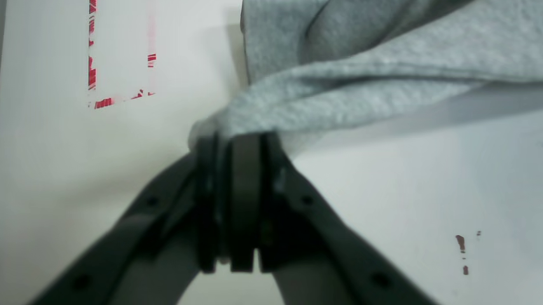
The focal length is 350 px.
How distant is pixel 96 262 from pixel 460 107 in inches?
9.86

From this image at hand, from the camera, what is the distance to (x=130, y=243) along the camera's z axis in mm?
67

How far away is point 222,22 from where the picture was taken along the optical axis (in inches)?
12.78

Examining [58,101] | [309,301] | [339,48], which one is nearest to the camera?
[309,301]

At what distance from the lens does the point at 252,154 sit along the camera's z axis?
0.100 m

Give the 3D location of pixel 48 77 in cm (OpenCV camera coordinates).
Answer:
(-26.2, -8.9, 38.3)

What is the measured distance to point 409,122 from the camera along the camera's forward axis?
0.846 feet

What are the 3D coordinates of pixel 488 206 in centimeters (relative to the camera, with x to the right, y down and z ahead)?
(13.3, 3.4, 22.8)

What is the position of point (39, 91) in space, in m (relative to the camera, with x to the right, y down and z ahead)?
(-0.274, -0.072, 0.383)

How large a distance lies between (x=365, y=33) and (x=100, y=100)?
0.263m

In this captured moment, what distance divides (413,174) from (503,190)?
0.168 ft

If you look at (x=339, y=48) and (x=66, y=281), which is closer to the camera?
(x=66, y=281)

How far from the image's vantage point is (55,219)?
0.342 m

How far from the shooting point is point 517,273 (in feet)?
0.702

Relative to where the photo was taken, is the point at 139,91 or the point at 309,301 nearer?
the point at 309,301

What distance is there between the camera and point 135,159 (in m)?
0.323

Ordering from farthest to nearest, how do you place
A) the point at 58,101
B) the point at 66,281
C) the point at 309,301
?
the point at 58,101, the point at 309,301, the point at 66,281

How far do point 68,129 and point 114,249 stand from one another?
35.0 cm

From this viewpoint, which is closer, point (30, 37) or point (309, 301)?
point (309, 301)

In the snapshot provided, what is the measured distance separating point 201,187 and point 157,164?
0.784 ft

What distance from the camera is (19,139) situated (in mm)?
380

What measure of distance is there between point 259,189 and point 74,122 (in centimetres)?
33.7

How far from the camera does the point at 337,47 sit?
270 millimetres
